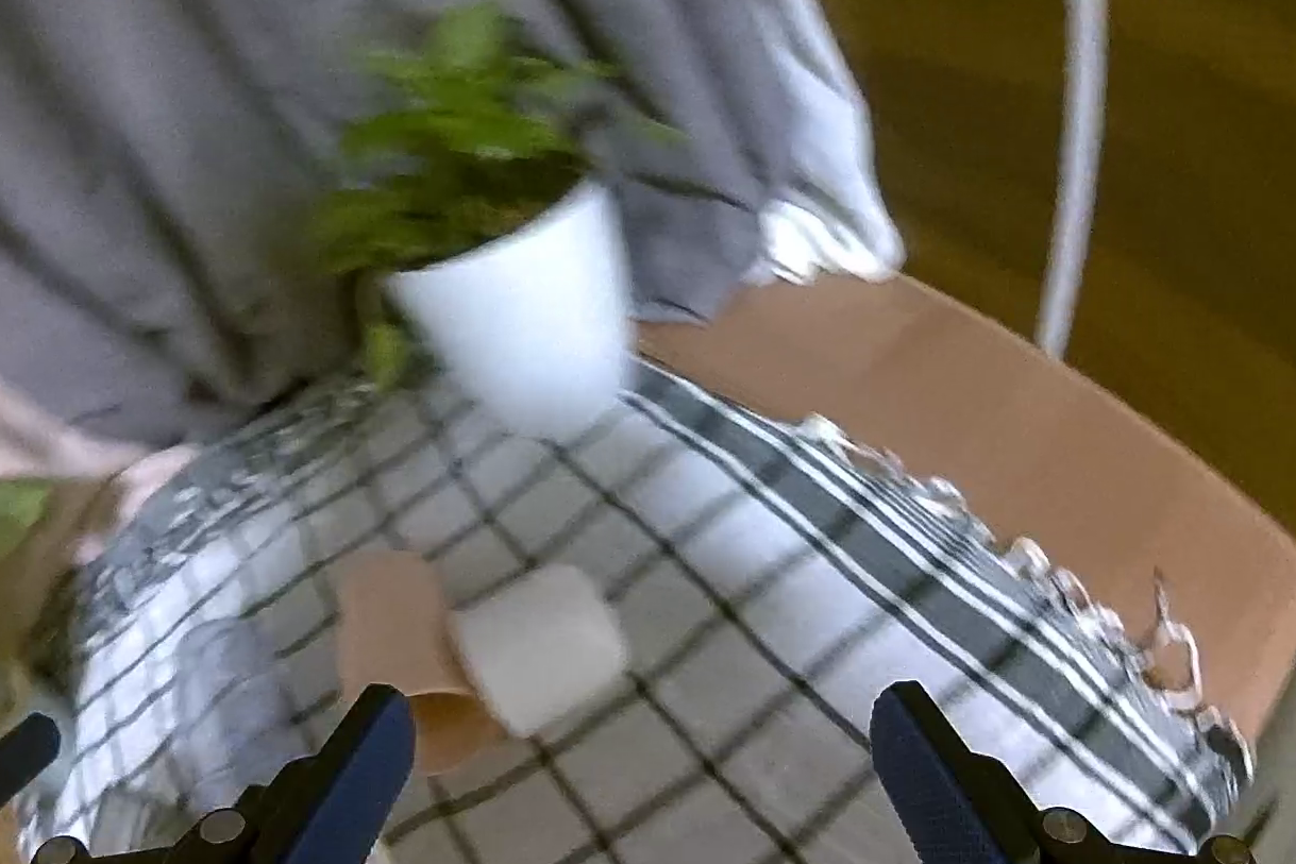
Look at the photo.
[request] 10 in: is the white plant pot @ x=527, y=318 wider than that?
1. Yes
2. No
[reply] 2. No
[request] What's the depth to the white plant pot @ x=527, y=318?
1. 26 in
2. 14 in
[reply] 2. 14 in
